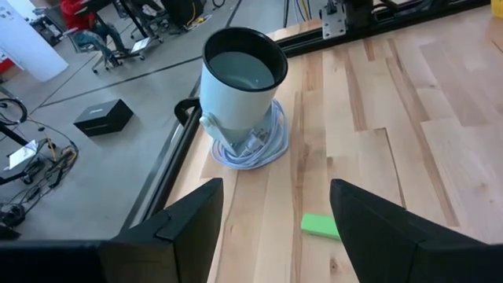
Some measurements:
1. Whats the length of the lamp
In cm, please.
20.9 centimetres
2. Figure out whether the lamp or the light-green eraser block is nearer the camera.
the light-green eraser block
